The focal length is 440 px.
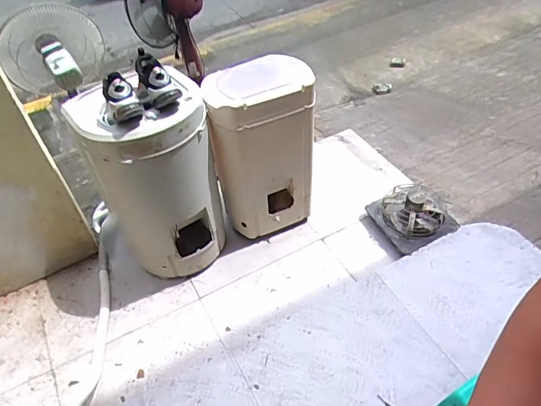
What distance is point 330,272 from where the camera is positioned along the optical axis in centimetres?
196.0

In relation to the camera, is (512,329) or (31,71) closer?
(512,329)

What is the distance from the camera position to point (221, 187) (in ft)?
6.341

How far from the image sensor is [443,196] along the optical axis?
7.729 ft

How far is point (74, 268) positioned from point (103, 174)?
2.514ft

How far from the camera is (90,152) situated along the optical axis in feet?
4.760

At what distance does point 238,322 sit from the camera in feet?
5.874

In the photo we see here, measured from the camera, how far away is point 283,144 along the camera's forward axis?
5.586ft

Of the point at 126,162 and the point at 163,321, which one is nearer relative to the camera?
the point at 126,162

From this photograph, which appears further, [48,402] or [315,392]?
[48,402]

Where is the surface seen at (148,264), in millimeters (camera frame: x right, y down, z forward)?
(-520, 261, 1860)

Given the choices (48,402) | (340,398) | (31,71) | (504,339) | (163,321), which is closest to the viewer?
(504,339)

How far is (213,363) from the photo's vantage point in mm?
1461

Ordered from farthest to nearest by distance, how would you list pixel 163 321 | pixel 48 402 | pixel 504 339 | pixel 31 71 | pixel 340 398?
1. pixel 31 71
2. pixel 163 321
3. pixel 48 402
4. pixel 340 398
5. pixel 504 339

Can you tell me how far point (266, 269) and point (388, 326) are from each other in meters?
0.626

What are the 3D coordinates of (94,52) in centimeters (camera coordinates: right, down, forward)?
(-83.3, -71.1, 206.8)

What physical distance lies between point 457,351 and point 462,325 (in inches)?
3.83

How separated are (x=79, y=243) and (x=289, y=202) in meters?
0.978

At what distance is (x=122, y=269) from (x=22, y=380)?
549 millimetres

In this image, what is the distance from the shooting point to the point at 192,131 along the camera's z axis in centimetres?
147.8

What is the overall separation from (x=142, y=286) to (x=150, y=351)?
0.295 metres

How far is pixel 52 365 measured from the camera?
1.712m

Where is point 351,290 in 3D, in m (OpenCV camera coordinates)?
(0.300, 0.326, 1.632)
